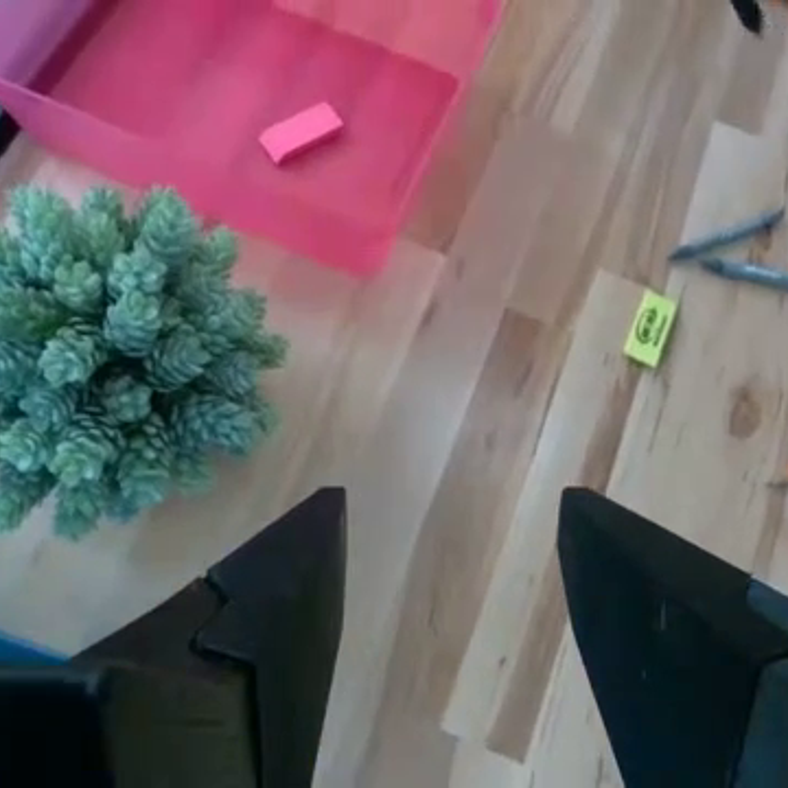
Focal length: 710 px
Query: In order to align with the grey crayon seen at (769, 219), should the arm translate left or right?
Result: right
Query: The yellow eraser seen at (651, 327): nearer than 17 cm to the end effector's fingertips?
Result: no
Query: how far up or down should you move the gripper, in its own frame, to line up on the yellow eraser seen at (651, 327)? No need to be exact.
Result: down 5 cm
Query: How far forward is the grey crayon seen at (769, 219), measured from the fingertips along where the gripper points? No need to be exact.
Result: 37 cm
